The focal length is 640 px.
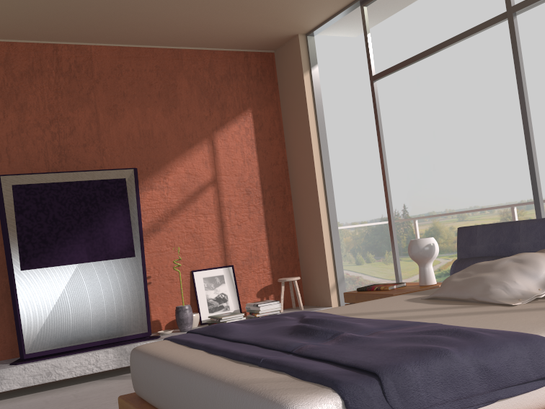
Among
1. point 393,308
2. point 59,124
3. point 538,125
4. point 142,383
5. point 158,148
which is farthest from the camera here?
point 538,125

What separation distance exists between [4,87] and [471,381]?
5270 millimetres

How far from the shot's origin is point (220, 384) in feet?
7.29

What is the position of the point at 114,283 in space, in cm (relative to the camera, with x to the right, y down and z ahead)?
(-140, 70, 576)

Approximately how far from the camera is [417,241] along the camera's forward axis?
4547mm

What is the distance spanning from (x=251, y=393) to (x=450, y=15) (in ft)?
75.7

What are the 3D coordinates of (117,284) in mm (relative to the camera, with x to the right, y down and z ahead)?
(-1382, 713, 5771)

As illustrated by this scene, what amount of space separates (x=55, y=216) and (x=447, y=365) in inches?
173

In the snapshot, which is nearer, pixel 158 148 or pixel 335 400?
pixel 335 400

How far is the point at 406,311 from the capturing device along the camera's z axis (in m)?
3.29

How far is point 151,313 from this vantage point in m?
6.34

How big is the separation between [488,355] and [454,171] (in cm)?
2148

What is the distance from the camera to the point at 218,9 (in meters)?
5.82

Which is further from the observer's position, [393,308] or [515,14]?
[515,14]

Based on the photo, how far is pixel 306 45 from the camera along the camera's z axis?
6776 mm

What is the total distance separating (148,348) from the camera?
3.22 m

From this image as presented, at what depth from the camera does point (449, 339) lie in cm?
219

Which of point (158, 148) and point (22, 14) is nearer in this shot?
point (22, 14)

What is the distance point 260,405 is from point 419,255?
9.27 feet

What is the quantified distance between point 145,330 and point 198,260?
1049 millimetres

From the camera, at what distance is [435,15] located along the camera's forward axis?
22995 millimetres

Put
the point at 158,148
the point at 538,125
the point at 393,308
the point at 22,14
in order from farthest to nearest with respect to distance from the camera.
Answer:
the point at 538,125 > the point at 158,148 > the point at 22,14 > the point at 393,308

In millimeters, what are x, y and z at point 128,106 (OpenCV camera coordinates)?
(-1434, -980, 6454)
